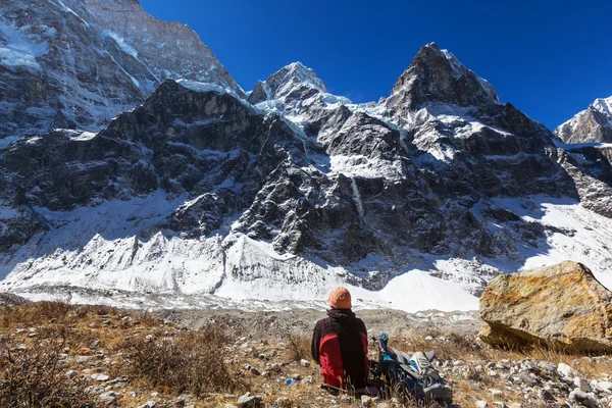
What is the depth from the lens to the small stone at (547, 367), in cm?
542.2
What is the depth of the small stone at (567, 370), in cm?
522.3
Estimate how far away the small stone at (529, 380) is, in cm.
498.8
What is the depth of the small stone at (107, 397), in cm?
395.6
